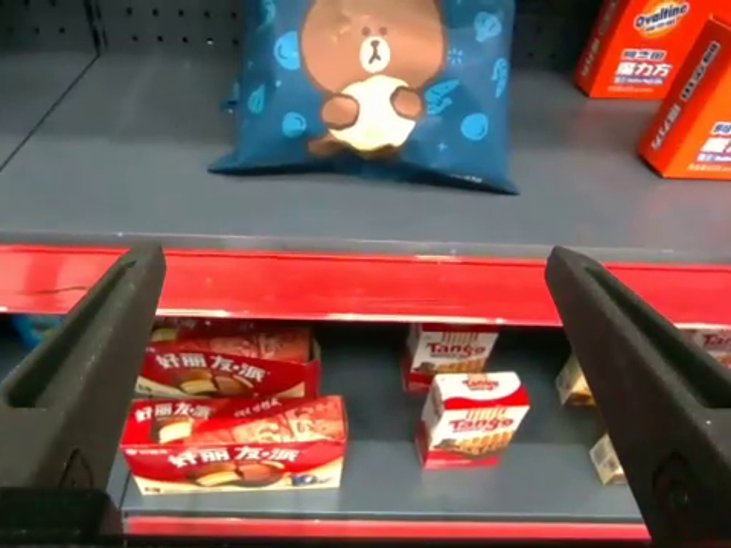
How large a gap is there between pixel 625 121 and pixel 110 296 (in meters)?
0.48

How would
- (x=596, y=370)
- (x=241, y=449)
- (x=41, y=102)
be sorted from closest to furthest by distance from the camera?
(x=596, y=370) → (x=41, y=102) → (x=241, y=449)

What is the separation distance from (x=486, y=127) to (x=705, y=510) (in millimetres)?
274

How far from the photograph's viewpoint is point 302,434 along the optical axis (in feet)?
1.78

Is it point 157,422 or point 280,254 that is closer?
point 280,254

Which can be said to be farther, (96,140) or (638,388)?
(96,140)

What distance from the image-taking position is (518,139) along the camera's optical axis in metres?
0.42

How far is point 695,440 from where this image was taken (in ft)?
0.26

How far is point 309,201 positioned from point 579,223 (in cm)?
17.3

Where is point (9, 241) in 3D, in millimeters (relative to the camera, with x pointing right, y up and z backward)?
(-213, 20, -280)

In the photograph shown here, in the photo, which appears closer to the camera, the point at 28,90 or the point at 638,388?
the point at 638,388

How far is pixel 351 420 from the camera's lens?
0.67 m

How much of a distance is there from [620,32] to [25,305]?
0.52 metres

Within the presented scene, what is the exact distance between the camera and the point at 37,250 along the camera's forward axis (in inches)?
10.78

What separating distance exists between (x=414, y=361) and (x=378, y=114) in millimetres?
447

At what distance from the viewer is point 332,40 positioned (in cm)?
29.3

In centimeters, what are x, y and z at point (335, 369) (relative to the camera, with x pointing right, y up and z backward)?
(-4.5, -13.8, -71.9)

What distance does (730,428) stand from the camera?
0.08 meters

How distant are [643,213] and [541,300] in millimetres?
100

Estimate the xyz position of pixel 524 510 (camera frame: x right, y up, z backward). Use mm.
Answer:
(195, -294, -632)

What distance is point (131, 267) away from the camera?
10.5 cm

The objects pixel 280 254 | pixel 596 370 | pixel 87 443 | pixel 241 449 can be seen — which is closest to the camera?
pixel 87 443

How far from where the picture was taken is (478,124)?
0.32 m
